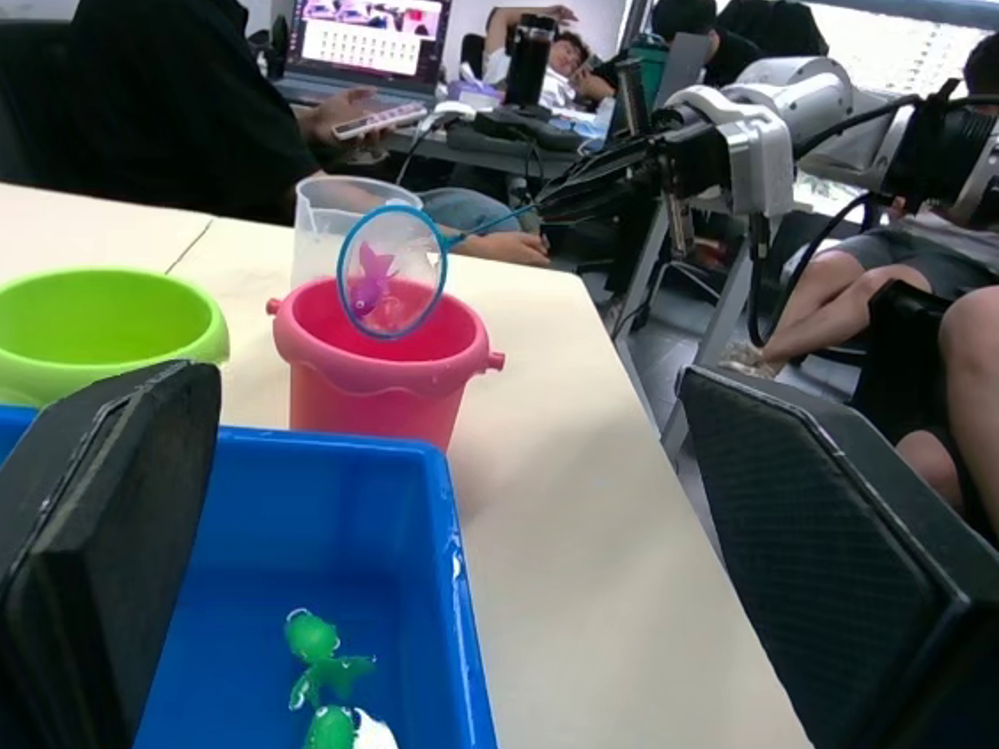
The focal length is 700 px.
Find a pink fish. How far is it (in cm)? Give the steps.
Location: (371, 285)
Edges: (364, 315), (377, 254)
Apparent size = sqrt((377 - 364)^2 + (315 - 254)^2) = 62 px
Actual size ≈ 3.6 cm
Distance from the camera = focal length * actual size / apparent size = 700 * 3.6 / 62 = 40.6 cm
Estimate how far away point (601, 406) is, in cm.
51.3
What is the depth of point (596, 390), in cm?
53.2
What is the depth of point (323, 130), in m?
1.155
